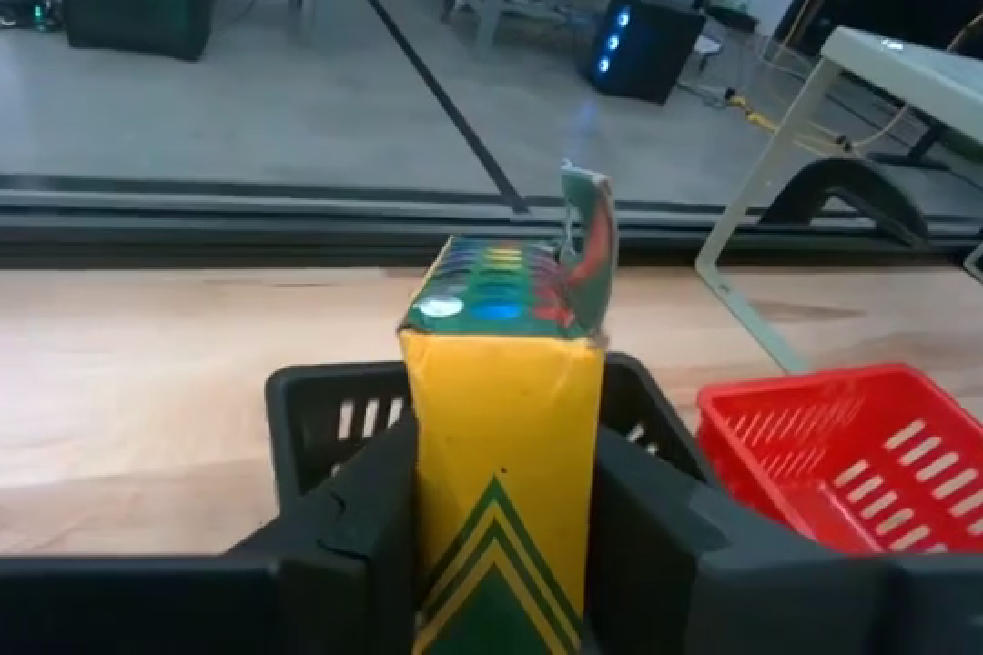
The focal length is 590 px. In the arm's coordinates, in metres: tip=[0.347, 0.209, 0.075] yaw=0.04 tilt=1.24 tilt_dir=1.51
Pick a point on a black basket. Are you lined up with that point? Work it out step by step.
Black basket: pixel (334, 401)
Where the gripper would land if lowered vertically: (392, 633)
Error right in the image ≈ -0.029 m
Error up in the image ≈ 0.037 m
Image right, in the arm's axes = (cos(yaw), sin(yaw)) = (cos(0.04), sin(0.04)) = (0.999, 0.040)
Image up, in the arm's axes = (-sin(yaw), cos(yaw)) = (-0.040, 0.999)
Move = error right × image right + error up × image up = -0.029 × (0.999, 0.040) + 0.037 × (-0.040, 0.999) = (-0.030, 0.036) m
Goal = tip + move = (0.347, 0.209) + (-0.030, 0.036) = (0.317, 0.245) m
Length of the move = √((-0.030)² + 0.036²) = 0.047 m
Lined up (within 0.02 m)? 0.047 ≥ 0.02, so no
